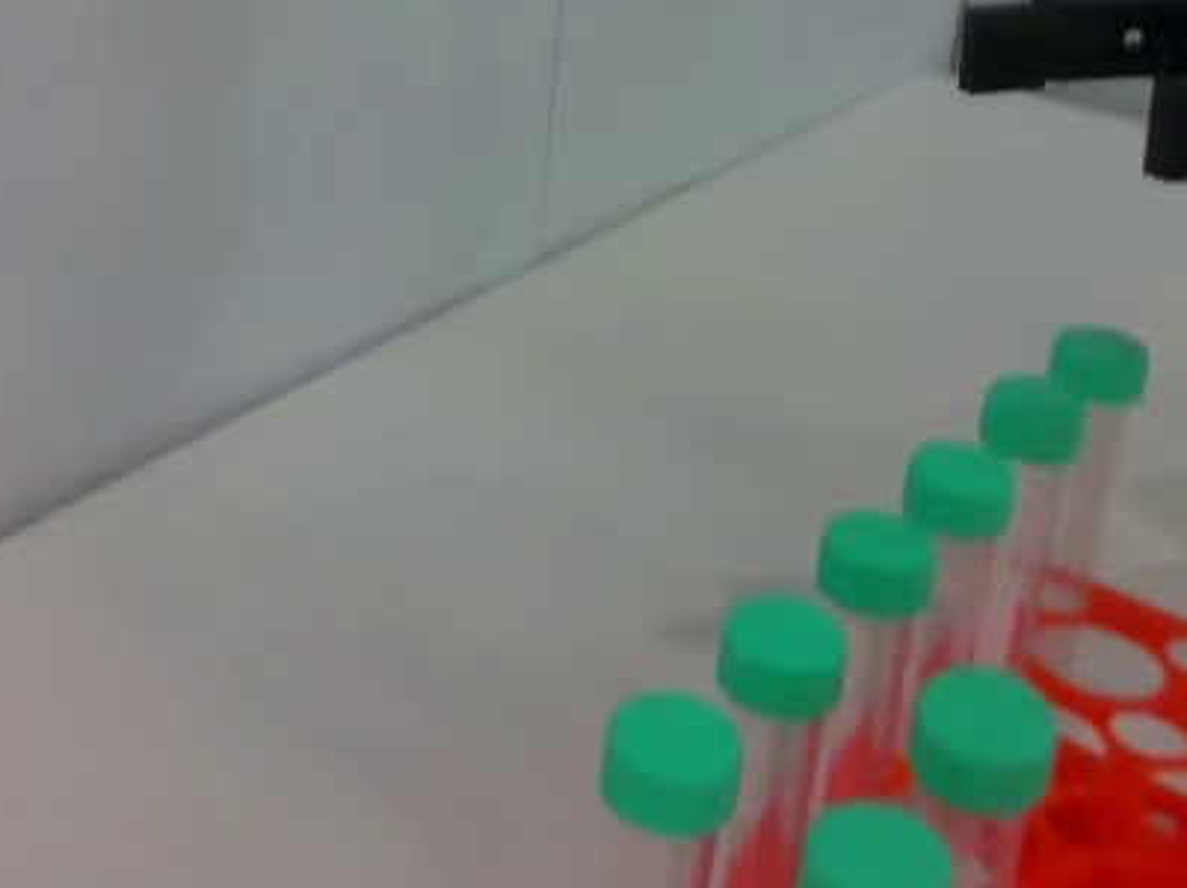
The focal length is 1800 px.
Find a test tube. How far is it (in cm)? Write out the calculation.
Pixel: (987, 729)
Opposite edges: (919, 802), (1037, 802)
Span in pixels = 1037 - 919 = 118 px
Physical span ≈ 1.7 cm
Depth = focal length × physical span / span in pixels = 1800 × 1.7 / 118 = 25.9 cm
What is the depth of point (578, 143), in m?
0.706
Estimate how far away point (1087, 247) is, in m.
0.768
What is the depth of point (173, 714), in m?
0.445
